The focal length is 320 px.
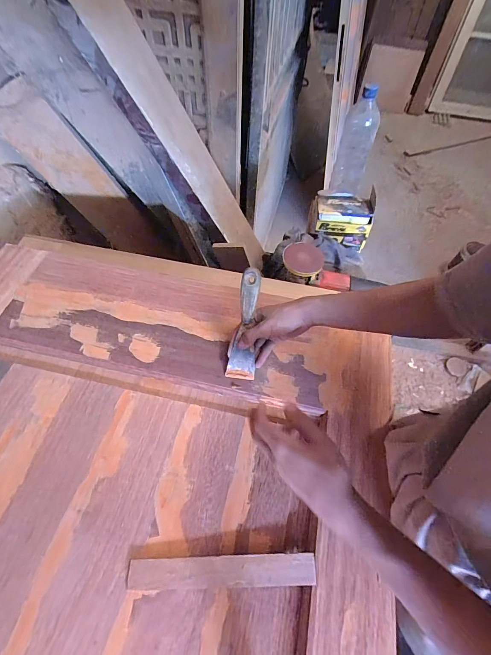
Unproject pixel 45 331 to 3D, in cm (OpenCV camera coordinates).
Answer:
(-36.6, 0.7, 59.0)

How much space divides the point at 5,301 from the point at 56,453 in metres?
0.324

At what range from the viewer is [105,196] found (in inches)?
39.70

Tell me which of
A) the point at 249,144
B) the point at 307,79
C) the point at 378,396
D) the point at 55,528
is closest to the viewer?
the point at 55,528

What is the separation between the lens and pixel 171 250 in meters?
1.113

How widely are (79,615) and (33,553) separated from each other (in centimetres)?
9.6

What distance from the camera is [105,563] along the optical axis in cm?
40.9

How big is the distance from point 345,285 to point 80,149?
0.812 meters

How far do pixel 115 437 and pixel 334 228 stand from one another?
0.682 meters

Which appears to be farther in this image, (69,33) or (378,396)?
(69,33)

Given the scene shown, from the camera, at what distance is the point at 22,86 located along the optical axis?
766 mm

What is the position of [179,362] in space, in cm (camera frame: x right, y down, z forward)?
(-11.6, 6.1, 56.0)

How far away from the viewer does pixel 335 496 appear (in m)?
0.309

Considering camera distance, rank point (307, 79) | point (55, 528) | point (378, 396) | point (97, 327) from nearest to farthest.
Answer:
point (55, 528), point (378, 396), point (97, 327), point (307, 79)

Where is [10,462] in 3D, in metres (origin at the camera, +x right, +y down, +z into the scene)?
(-0.348, 0.200, 0.476)

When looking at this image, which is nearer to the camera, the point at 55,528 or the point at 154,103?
the point at 55,528

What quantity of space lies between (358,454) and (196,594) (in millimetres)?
284

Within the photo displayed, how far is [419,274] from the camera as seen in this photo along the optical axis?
2.108 meters

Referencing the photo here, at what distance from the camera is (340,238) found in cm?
83.6

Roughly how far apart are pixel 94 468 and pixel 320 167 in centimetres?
265.7

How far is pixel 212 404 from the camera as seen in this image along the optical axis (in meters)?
0.533

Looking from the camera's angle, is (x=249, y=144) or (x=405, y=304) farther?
(x=249, y=144)

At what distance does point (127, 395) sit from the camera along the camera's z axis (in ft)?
1.744
